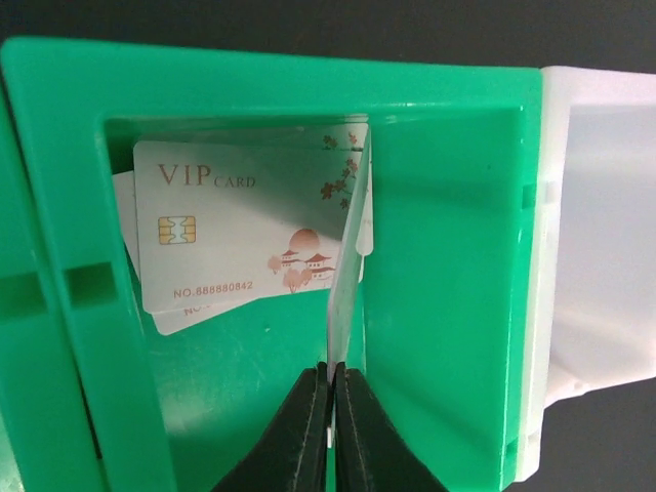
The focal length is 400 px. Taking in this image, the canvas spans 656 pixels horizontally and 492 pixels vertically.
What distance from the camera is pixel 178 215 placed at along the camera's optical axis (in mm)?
127

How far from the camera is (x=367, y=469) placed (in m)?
0.05

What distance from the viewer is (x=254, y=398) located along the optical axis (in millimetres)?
169

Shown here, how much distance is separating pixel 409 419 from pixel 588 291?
0.413 ft

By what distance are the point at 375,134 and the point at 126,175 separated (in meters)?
0.09

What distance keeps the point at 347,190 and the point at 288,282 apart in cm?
4.2

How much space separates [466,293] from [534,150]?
1.98 inches

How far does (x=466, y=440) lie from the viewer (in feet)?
0.49

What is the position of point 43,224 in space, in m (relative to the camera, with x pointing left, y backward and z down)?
(0.041, -0.058, -0.003)

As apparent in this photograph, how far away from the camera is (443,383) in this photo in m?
0.16

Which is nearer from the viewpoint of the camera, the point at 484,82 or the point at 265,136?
the point at 484,82

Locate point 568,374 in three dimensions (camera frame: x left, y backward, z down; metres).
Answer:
(-0.141, -0.234, 0.074)

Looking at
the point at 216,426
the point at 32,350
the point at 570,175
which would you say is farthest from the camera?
the point at 570,175

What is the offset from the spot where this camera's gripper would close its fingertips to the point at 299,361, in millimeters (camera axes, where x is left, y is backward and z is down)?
(13, -81, 16)

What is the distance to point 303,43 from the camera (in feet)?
0.51

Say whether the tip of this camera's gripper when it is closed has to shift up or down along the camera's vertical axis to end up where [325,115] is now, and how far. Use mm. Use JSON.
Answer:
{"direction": "up", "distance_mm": 61}

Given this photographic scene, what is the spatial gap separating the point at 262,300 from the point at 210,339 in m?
0.03

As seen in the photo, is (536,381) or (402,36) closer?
(536,381)

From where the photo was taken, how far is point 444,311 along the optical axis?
147 millimetres

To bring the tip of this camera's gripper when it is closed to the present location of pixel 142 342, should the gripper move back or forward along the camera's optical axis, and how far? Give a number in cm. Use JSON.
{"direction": "back", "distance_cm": 2.7}

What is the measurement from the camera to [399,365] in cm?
17.7

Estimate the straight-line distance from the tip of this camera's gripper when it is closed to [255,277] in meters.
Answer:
0.06

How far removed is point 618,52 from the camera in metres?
0.27

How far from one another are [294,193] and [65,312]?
9.5 centimetres

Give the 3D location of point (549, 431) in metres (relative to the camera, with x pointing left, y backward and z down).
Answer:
(-0.177, -0.320, 0.146)

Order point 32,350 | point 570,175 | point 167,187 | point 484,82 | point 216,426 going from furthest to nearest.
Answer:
point 570,175
point 216,426
point 167,187
point 484,82
point 32,350

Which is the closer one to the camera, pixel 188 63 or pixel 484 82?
pixel 188 63
